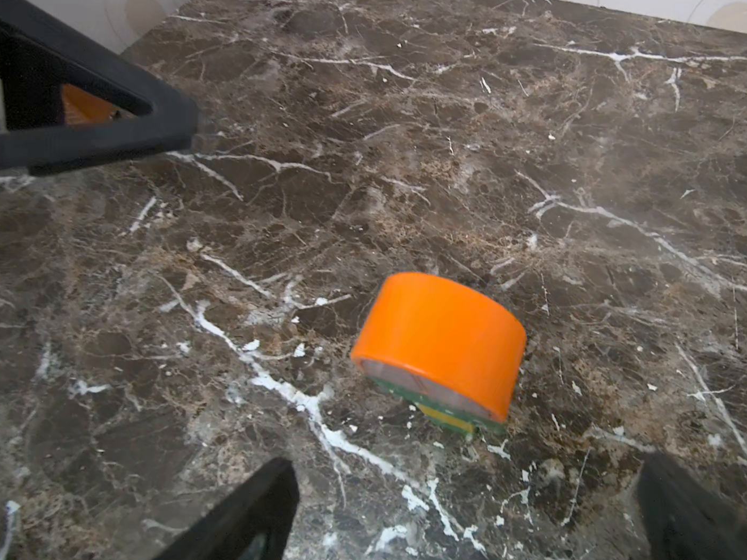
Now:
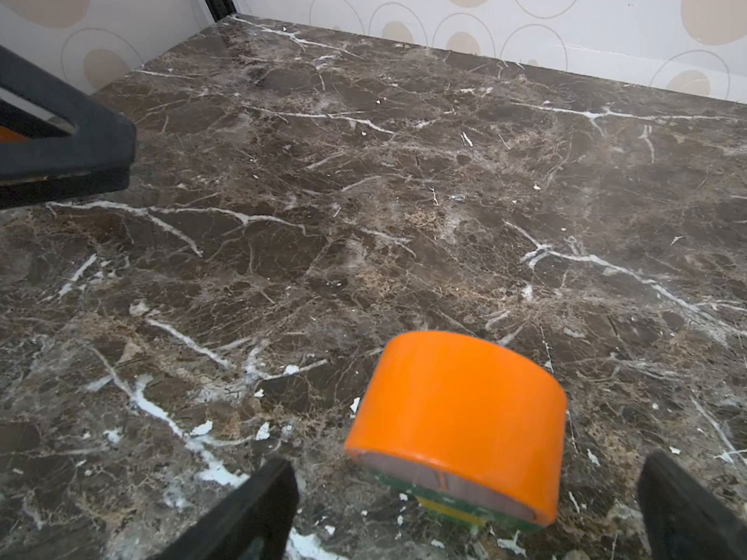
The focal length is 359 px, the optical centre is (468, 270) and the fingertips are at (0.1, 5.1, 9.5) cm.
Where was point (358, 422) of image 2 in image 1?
[360, 338]
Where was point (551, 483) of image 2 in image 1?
[505, 392]
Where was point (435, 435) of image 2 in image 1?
[415, 356]
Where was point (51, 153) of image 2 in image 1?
[139, 129]
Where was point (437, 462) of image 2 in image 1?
[416, 369]
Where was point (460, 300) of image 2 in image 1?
[469, 247]
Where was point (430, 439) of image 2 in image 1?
[412, 353]
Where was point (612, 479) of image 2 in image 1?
[591, 407]
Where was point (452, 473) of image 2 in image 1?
[427, 378]
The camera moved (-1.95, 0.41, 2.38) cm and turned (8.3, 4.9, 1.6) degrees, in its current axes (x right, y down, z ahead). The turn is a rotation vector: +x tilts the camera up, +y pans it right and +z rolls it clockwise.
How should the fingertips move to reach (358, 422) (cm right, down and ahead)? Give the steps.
In image 1: (360, 338)
Lens distortion: small
With the camera's turn undone = (360, 338) rotated by (-8.3, -4.9, -1.6) degrees = (323, 401)
Disparity in x = 323 - 358 = -35 px
Pixels from centre = 323 - 468 = -145 px
Depth = (focal length * move right - pixels from centre * move ahead) / disparity = (359 * (-1.95) - (-145) * 2.38) / (-35) = (-700.05 - (-345.1)) / (-35) = -354.95 / (-35) = 10.1 cm
Right of the camera ≈ -3.1 cm
Down from the camera ≈ 4.0 cm
From the fingertips = (right, down, depth) - fingertips = (-3.1, 4.0, 10.1) - (0.1, 5.1, 9.5) = (-3.2, -1.1, 0.6) cm
Between the fingers? maybe
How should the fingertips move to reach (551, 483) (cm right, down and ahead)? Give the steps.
In image 1: (505, 392)
Lens distortion: small
With the camera's turn undone = (505, 392) rotated by (-8.3, -4.9, -1.6) degrees = (480, 452)
Disparity in x = 480 - 551 = -71 px
Pixels from centre = 480 - 468 = 12 px
Depth = (focal length * move right - pixels from centre * move ahead) / disparity = (359 * (-1.95) - 12 * 2.38) / (-71) = (-700.05 - 28.56) / (-71) = -728.61 / (-71) = 10.3 cm
Right of the camera ≈ 2.4 cm
Down from the camera ≈ 5.7 cm
From the fingertips = (right, down, depth) - fingertips = (2.4, 5.7, 10.3) - (0.1, 5.1, 9.5) = (2.3, 0.6, 0.8) cm
Between the fingers? maybe
